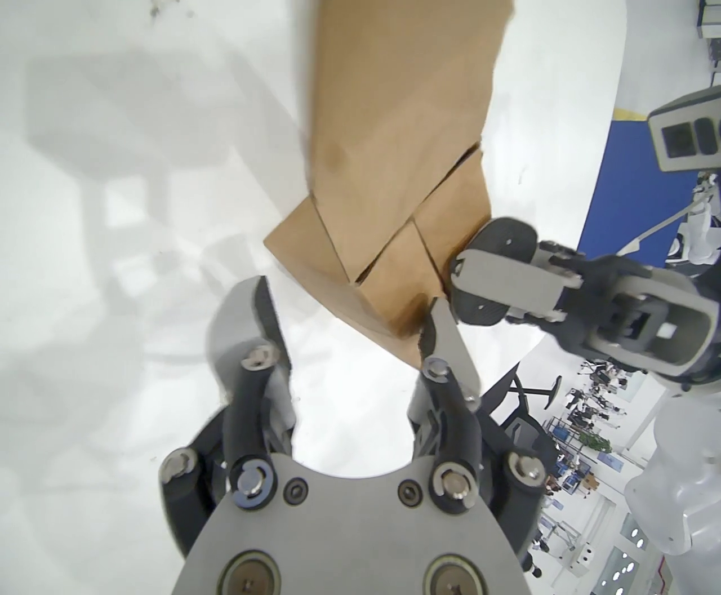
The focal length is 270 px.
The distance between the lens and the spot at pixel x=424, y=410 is 8.4 cm.
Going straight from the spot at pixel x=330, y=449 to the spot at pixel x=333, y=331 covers 13.4 cm.
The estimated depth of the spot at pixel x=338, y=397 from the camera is 23.8 cm.
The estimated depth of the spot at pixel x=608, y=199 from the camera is 104.0 cm.
